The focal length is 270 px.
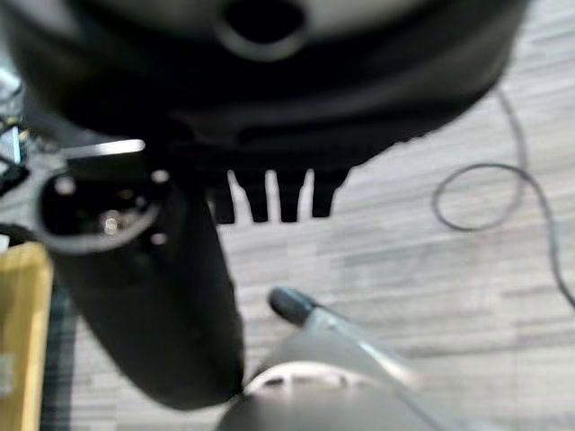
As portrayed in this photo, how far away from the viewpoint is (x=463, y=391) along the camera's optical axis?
1.594 feet

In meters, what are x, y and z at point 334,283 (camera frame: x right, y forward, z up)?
(0.106, 0.601, -0.133)

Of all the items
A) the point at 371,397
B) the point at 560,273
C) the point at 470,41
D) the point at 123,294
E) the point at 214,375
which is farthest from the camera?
the point at 560,273

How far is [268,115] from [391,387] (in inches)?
6.70

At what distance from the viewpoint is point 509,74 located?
62.8 cm

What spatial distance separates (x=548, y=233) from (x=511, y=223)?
63mm

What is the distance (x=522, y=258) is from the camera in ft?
1.72

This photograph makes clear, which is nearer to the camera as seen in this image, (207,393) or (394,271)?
(207,393)

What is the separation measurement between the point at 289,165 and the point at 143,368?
0.07 metres

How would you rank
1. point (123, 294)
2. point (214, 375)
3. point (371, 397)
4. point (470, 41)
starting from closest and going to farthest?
point (470, 41) < point (123, 294) < point (214, 375) < point (371, 397)

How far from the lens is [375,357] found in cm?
23.7

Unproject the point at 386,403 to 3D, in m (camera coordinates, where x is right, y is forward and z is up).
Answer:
(0.050, 0.136, -0.091)

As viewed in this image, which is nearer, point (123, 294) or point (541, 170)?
point (123, 294)

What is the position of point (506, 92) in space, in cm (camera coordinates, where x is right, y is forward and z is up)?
(50.5, 61.9, 30.1)

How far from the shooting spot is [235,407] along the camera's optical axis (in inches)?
5.36

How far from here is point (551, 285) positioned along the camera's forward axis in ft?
1.63

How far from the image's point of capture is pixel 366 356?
0.681 feet

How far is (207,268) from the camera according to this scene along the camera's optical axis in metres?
0.07

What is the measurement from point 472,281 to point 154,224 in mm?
631

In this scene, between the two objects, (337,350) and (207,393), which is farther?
(337,350)

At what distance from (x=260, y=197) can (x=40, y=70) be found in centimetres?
8.9

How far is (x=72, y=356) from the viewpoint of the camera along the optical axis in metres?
0.75

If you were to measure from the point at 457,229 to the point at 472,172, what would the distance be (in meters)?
0.13
